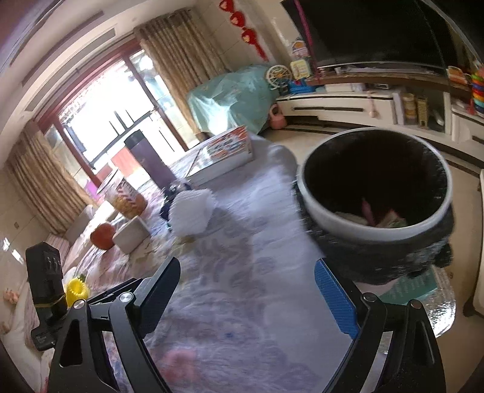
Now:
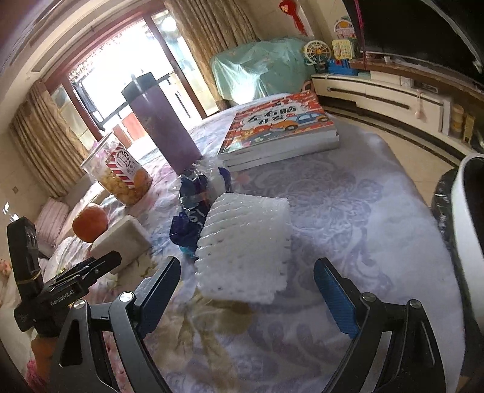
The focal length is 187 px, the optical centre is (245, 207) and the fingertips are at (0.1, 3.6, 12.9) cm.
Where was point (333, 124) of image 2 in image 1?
[246, 147]
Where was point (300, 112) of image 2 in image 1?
[233, 143]
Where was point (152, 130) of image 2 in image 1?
[146, 167]
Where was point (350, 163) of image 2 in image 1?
[254, 168]
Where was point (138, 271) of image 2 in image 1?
[143, 249]
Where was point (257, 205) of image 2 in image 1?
[194, 193]
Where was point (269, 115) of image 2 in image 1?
[217, 147]
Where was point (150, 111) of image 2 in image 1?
[143, 155]
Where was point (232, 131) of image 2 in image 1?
[195, 162]
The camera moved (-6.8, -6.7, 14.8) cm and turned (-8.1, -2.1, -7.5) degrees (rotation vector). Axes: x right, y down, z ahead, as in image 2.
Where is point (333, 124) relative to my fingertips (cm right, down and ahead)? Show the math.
In image 1: (246, 147)
Lens distortion: too large to triangulate
Depth ≈ 18.4 cm
Right of the camera ≈ 10.2 cm
Down from the camera ≈ -9.7 cm
From the fingertips = (right, down, depth) - fingertips = (10.2, -9.7, 18.4) - (0.1, 3.6, 12.9) = (10.1, -13.3, 5.5) cm
Between the fingers? no
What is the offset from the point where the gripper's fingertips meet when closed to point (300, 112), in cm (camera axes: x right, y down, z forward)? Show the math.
In image 1: (233, 143)
Lens distortion: too large to triangulate
Depth ≈ 23.7 cm
Right of the camera ≈ 7.9 cm
Down from the camera ≈ -13.7 cm
From the fingertips = (right, down, depth) - fingertips = (7.9, -13.7, 23.7) - (0.1, 3.6, 12.9) = (7.8, -17.3, 10.8) cm
Between the fingers? no
